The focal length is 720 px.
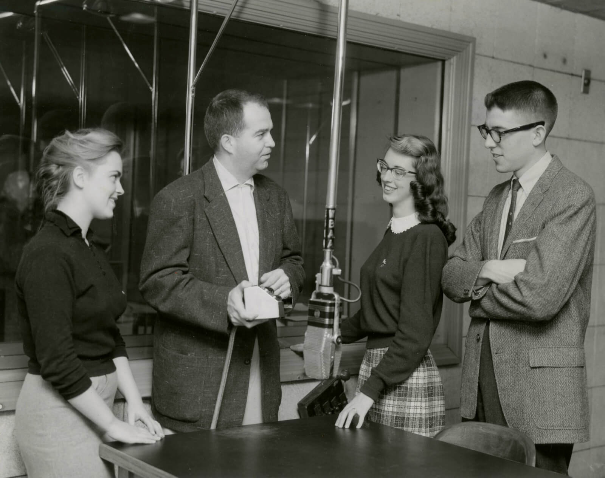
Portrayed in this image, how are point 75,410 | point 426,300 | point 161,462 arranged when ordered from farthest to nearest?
point 426,300, point 75,410, point 161,462

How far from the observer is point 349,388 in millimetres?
3148

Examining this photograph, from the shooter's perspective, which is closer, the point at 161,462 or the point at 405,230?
the point at 161,462

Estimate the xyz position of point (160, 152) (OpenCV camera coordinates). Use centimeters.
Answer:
(-80, -49, 404)

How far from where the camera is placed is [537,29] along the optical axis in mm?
3742

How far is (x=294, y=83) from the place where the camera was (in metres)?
3.96

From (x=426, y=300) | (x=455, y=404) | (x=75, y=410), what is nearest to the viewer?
(x=75, y=410)

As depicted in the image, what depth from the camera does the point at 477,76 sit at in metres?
3.55

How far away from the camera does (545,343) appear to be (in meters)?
2.24

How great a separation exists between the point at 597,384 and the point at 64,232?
3242 millimetres

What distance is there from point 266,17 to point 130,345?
4.65 ft

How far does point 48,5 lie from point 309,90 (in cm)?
145

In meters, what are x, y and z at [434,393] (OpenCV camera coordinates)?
(0.43, 0.50, 2.34)

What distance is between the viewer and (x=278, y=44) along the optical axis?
10.9ft

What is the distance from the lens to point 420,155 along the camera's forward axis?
2352mm

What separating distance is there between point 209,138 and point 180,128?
1764 mm

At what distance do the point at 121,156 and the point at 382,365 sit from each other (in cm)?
227

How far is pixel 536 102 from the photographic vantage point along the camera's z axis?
2.30 meters

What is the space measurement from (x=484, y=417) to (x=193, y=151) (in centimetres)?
234

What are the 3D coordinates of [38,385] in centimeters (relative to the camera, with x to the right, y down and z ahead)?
(-69, 38, 188)

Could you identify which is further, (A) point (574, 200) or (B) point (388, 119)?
(B) point (388, 119)

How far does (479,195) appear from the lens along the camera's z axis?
360 centimetres

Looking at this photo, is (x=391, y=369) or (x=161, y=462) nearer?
(x=161, y=462)
